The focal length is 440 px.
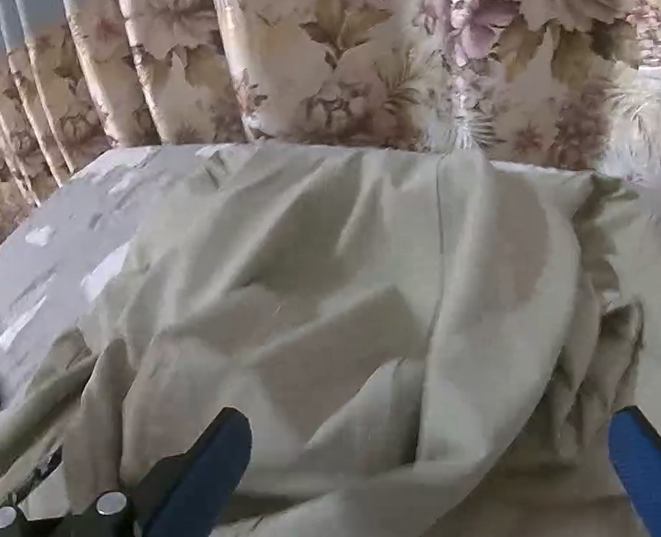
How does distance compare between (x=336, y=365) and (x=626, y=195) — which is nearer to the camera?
(x=336, y=365)

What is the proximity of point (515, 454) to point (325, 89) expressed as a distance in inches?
17.77

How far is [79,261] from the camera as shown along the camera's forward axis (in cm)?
41.5

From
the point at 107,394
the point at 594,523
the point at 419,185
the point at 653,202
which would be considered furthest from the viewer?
the point at 653,202

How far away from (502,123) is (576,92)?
0.104m

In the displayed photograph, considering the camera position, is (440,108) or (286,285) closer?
(286,285)

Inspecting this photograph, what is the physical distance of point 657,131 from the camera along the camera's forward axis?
1.169ft

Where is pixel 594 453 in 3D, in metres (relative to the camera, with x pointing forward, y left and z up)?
(0.157, -0.113, -0.083)

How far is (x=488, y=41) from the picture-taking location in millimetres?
367

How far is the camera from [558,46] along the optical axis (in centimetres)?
37.2

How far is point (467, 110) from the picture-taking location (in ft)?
1.418

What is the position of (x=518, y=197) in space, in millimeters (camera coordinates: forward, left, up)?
(223, -101, 40)

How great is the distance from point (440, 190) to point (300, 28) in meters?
0.312

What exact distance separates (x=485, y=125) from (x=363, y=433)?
37.5cm

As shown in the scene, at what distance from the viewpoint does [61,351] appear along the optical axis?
0.916 feet

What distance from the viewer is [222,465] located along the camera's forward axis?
9.4 cm

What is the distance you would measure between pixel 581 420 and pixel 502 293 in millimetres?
70

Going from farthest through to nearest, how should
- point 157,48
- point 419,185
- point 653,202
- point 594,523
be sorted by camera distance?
point 157,48 > point 653,202 > point 419,185 > point 594,523

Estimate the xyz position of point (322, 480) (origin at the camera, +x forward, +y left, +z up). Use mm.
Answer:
(157, 6, -81)

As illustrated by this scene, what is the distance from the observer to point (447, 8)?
373mm

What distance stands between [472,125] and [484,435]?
38.2 centimetres

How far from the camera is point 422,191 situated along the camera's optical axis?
0.256m

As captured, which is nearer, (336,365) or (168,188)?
(336,365)
